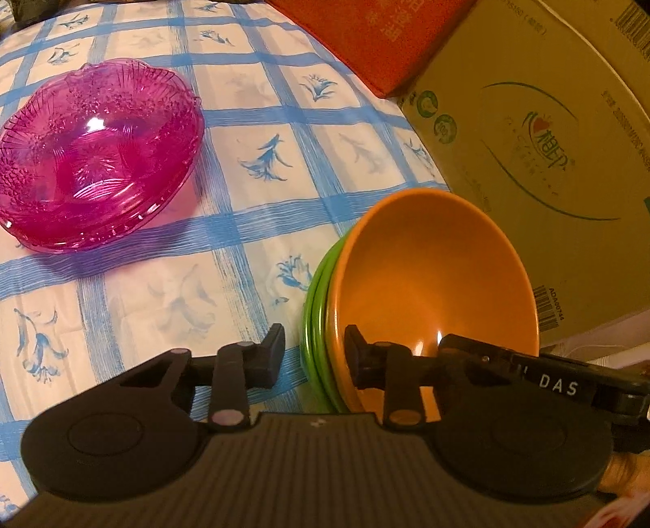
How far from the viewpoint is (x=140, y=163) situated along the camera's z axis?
0.209 metres

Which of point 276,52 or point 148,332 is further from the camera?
point 276,52

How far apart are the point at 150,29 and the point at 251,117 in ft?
0.799

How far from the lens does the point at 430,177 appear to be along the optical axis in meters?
0.357

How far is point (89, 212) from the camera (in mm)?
174

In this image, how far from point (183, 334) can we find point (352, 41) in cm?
45.1

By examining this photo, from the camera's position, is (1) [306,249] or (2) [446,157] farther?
(2) [446,157]

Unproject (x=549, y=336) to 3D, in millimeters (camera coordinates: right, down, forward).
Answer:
(285, 97, 281)

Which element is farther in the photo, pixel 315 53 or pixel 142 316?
pixel 315 53

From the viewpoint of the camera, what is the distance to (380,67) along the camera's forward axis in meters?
0.378

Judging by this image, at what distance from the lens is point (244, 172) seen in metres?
0.259

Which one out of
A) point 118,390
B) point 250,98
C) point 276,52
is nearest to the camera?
point 118,390

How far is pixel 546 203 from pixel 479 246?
175 millimetres

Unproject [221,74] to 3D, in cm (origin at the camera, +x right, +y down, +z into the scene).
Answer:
(-11.2, -21.5, 29.8)

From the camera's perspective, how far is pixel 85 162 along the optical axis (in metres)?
0.193

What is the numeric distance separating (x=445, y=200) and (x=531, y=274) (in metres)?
0.228

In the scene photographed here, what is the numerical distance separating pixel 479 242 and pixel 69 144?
0.337 m

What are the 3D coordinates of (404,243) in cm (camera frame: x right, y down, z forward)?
(5.6, -0.9, 18.9)

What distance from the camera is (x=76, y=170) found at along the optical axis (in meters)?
0.188

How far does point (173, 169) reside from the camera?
0.191m

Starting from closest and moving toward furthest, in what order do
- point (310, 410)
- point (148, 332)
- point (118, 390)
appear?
point (118, 390) → point (148, 332) → point (310, 410)

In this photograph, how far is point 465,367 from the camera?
83 millimetres

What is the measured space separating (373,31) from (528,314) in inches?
16.26
